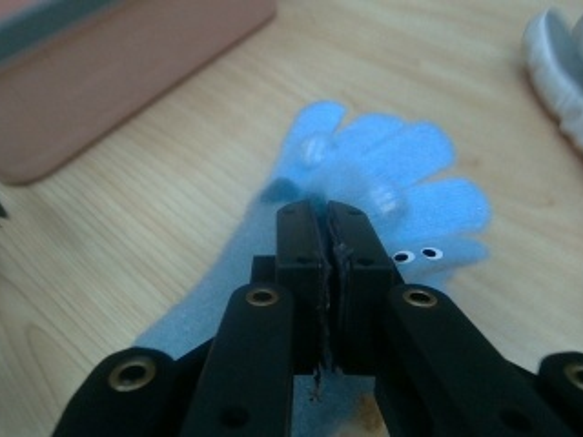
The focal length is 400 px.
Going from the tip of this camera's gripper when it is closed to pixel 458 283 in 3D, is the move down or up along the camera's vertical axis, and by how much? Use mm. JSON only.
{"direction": "down", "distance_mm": 24}

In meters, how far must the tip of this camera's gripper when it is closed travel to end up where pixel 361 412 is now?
0.09

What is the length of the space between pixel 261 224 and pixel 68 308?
105mm

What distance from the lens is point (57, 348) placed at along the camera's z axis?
0.18 meters

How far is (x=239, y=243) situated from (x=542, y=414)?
0.17 metres

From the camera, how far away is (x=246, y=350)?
5.9cm

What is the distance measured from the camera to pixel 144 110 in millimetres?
266

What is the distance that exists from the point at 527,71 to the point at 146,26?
24.7cm

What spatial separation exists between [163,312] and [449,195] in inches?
6.29

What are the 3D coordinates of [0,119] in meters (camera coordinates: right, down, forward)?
(-0.148, -0.050, 0.195)

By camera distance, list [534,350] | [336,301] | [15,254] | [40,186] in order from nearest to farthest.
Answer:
1. [336,301]
2. [534,350]
3. [15,254]
4. [40,186]

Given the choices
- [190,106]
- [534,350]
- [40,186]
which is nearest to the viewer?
[534,350]

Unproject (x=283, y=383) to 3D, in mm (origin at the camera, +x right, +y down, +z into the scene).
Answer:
(-1, 22, 52)

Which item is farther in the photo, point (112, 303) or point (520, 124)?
point (520, 124)

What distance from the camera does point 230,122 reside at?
0.839 ft

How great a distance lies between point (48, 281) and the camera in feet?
0.65

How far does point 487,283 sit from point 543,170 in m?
0.08

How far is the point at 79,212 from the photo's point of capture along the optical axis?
0.729 ft

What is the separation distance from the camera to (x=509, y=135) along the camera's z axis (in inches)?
9.41

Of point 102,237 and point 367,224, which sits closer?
point 367,224

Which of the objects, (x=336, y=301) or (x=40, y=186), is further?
(x=40, y=186)

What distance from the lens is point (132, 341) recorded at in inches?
7.12

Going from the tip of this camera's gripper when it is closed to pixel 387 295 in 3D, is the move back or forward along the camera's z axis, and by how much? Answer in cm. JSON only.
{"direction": "back", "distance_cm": 3.9}

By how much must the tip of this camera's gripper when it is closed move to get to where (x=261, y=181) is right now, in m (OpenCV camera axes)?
(-0.022, -0.028, 0.116)

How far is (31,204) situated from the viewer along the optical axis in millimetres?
226

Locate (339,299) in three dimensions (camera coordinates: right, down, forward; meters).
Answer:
(0.010, 0.016, 0.081)

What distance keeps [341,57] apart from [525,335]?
213 mm
